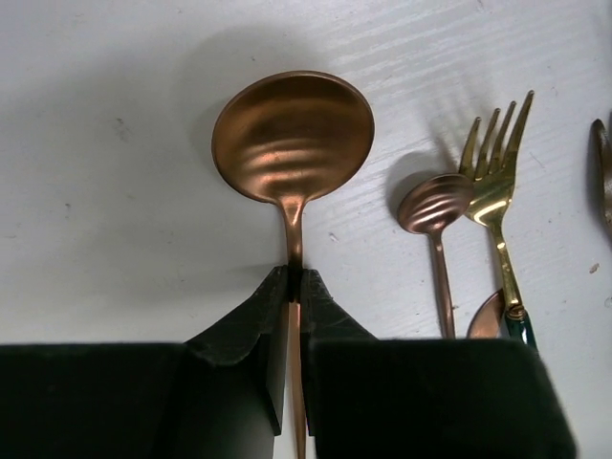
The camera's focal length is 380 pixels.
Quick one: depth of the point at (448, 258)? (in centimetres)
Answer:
That's 16.0 centimetres.
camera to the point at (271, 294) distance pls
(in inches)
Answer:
It's 4.3 inches away.
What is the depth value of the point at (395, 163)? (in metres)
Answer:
0.135 metres from the camera.
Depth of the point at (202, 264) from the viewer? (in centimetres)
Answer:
About 14.3 centimetres from the camera.
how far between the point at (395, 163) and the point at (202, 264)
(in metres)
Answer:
My estimate is 0.081 metres.
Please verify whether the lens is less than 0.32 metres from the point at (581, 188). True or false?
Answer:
True.
